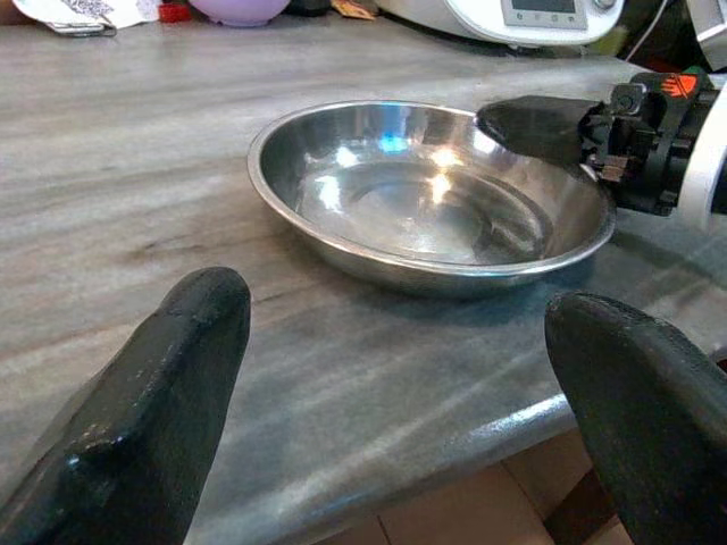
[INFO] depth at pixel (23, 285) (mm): 163
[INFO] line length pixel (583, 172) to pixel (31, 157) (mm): 275
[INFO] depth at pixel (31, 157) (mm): 235
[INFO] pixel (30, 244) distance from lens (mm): 180
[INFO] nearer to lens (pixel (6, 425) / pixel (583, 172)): pixel (6, 425)
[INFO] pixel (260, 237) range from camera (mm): 198
